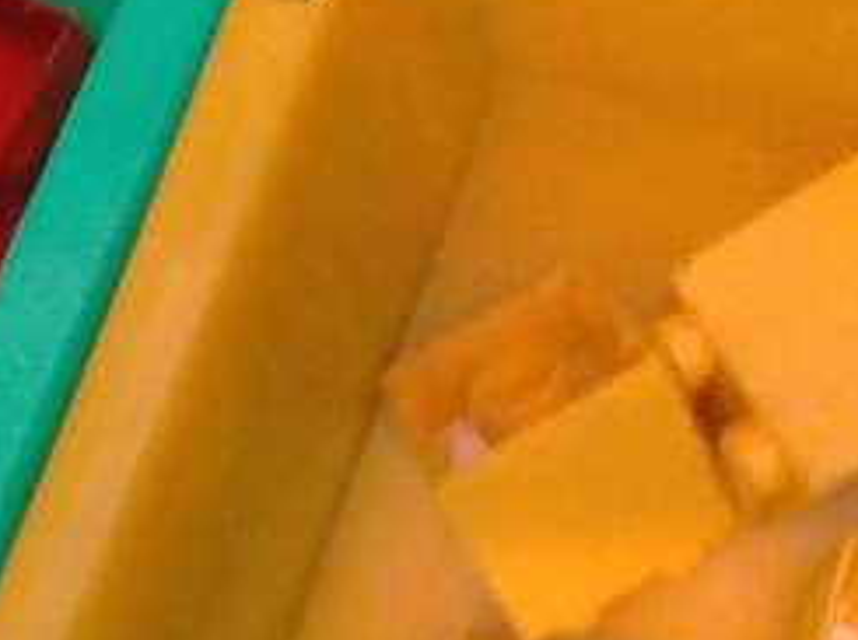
The small yellow-orange plastic brick at <569, 452> has a depth from the camera of 16.6 cm.
The breadth of the small yellow-orange plastic brick at <569, 452> is about 3.1 cm.
